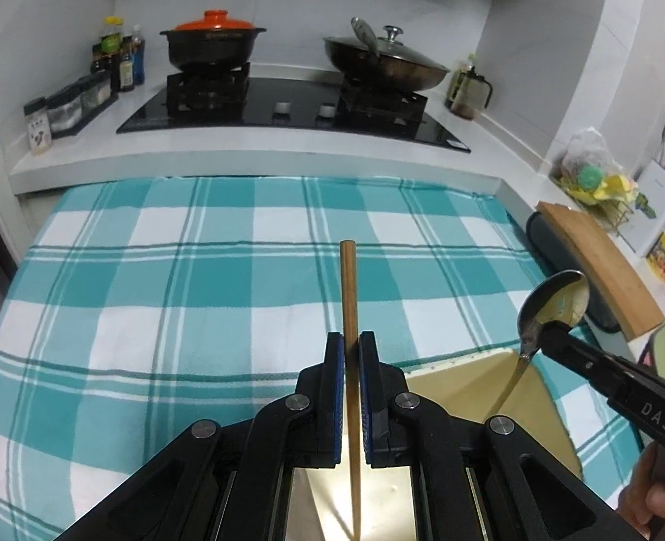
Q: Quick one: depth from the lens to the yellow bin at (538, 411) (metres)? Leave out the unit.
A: 0.159
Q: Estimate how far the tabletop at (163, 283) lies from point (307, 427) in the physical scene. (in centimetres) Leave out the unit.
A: 29.4
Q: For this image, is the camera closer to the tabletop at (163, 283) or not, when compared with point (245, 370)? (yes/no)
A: no
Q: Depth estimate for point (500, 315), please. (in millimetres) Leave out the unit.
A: 358
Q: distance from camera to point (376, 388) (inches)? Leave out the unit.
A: 3.5
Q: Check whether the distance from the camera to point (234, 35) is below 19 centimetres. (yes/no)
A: no
